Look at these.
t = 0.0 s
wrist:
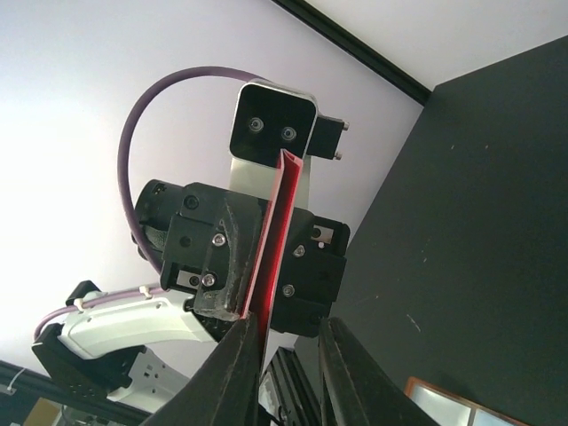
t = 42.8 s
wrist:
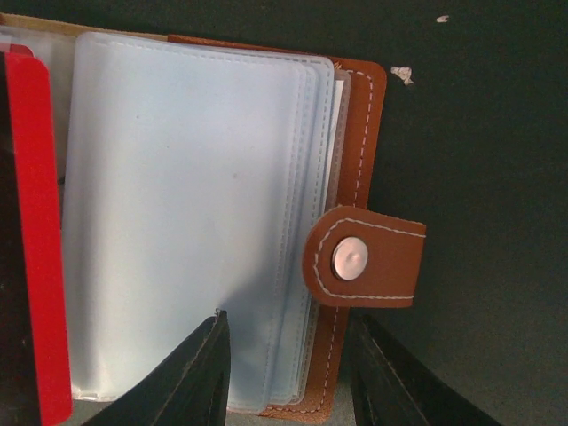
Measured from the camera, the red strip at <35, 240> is three inches away.
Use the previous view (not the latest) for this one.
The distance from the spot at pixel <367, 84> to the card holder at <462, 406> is twenty-eight inches.
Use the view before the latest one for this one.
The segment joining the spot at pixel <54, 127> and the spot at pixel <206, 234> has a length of twenty-nine inches.
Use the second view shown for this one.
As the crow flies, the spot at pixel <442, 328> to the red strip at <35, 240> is four inches.
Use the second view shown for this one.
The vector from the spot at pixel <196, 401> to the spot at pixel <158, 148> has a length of two inches.
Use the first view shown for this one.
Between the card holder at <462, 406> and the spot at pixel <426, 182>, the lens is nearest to the card holder at <462, 406>.
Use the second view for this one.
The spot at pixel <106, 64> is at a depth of three inches.
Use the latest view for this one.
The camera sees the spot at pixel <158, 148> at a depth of three inches.
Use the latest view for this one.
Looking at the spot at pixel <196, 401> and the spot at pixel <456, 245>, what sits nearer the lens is the spot at pixel <196, 401>.
